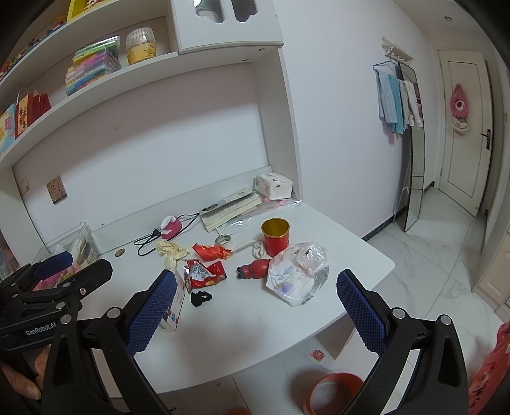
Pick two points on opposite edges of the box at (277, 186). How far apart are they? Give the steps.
Actual span: about 14.4 cm
Edge pixels: (254, 186), (292, 186)
Span in the image = 292 - 254 = 38 px
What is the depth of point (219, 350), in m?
0.290
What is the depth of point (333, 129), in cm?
86.5
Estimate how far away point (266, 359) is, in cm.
26.6
